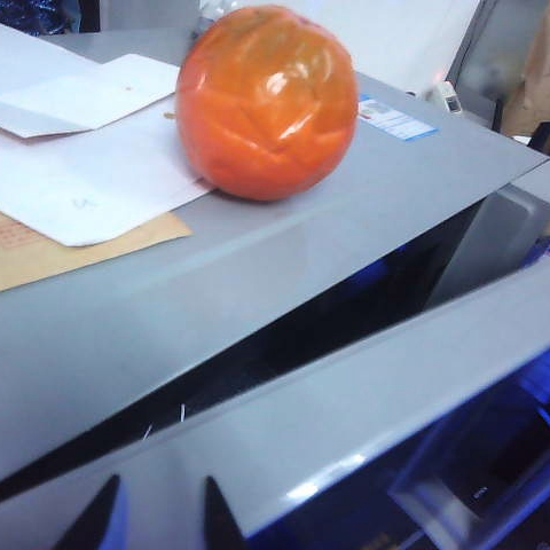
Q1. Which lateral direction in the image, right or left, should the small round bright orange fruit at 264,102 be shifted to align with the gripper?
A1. left

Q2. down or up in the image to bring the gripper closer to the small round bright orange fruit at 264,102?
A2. up

